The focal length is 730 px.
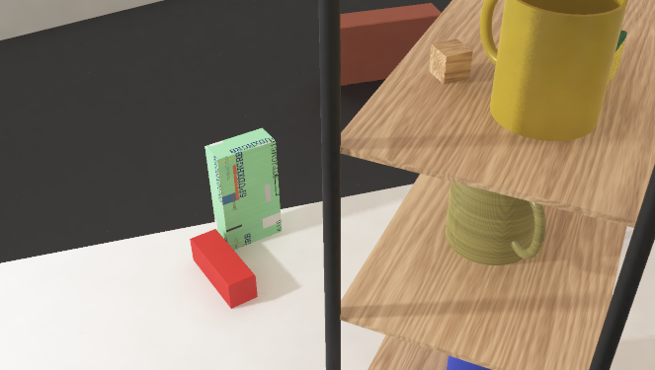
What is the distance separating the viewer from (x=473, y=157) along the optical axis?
543 millimetres

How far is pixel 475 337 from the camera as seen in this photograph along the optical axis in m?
0.641

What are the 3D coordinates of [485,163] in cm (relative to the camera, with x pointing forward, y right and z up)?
(53.7, 11.6, 1.6)

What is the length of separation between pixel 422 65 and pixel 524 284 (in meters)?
0.230

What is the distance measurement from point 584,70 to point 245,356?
1.742 feet

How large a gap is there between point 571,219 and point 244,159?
0.415m

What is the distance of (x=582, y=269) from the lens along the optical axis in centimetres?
70.9

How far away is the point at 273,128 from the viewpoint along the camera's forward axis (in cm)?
275.8

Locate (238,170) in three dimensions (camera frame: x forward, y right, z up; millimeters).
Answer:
(956, -115, 19)

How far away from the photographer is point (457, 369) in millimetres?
783

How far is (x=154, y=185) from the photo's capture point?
2.480 metres

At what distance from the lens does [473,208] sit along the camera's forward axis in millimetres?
686

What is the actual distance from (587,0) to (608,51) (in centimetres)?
6.5

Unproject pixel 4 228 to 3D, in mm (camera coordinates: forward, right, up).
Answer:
(2306, -992, -134)

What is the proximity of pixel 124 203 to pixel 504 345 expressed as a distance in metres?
1.943

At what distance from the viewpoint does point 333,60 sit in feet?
1.671

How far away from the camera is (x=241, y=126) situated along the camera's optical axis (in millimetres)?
2770
